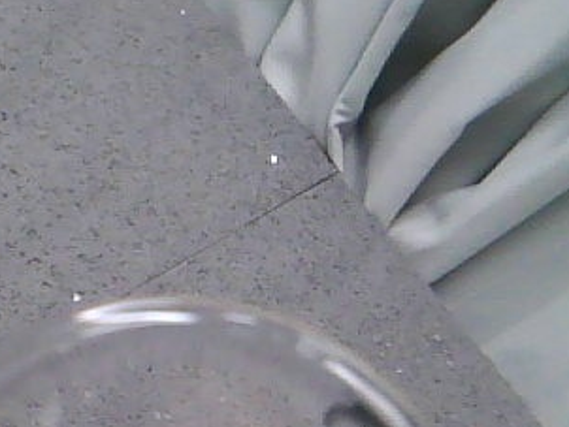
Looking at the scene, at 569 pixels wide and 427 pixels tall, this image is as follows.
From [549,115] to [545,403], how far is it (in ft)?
0.555

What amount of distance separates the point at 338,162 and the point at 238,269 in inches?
5.29

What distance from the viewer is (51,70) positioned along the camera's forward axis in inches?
17.44

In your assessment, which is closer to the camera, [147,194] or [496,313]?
[147,194]

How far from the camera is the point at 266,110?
21.58 inches

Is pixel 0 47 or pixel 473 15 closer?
pixel 0 47

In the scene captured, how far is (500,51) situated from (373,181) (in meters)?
0.112

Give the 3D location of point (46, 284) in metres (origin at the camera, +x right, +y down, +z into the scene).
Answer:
(-0.096, 0.029, 0.364)

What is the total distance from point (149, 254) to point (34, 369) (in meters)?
0.295

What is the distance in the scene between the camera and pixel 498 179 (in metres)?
0.508

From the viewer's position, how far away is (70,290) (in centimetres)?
37.2

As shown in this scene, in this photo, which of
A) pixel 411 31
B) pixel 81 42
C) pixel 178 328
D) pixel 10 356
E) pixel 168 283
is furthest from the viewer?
pixel 411 31

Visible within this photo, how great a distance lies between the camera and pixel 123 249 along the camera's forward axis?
1.330 feet

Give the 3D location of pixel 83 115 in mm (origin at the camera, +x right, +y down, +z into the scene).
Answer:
(-97, -48, 439)

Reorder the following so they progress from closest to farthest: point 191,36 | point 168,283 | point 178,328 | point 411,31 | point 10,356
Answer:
point 10,356
point 178,328
point 168,283
point 411,31
point 191,36

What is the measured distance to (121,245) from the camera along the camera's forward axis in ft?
1.333

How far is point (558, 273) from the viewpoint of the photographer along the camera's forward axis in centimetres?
55.1

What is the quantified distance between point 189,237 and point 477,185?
0.175 metres

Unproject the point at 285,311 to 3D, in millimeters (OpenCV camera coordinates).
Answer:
(0, 48, 454)

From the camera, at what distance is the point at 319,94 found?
551 mm

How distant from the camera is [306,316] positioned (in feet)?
1.520

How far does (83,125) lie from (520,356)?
29.8 cm

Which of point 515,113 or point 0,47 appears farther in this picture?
point 515,113
